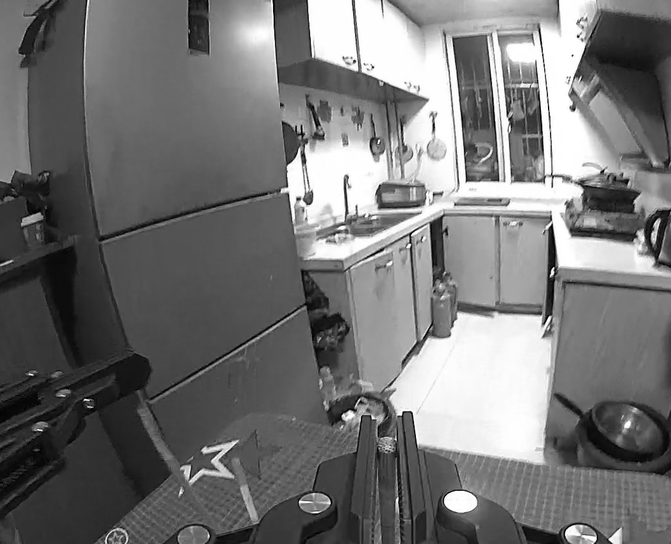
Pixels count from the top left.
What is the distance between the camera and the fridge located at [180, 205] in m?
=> 0.80m
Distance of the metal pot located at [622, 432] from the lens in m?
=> 0.99m
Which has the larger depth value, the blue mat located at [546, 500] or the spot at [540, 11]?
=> the spot at [540, 11]
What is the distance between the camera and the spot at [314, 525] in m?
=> 0.06m
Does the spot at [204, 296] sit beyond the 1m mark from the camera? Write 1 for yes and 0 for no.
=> 0
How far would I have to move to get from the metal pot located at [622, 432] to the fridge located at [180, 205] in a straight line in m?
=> 1.48m
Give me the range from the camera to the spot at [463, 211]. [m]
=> 2.64m
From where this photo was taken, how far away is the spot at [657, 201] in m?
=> 1.42m
